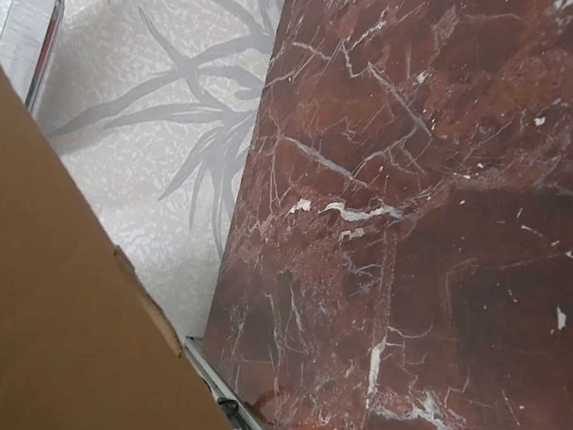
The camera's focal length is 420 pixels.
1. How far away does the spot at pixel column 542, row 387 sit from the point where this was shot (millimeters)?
237 millimeters
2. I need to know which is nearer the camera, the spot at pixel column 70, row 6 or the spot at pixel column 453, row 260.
the spot at pixel column 453, row 260
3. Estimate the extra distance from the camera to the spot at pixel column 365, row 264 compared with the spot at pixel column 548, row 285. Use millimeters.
135 millimeters
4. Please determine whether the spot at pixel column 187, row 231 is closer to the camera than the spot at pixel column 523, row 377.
nope
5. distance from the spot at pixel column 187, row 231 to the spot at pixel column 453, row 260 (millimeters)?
533 millimeters
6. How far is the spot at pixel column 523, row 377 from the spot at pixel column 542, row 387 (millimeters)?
10 millimeters
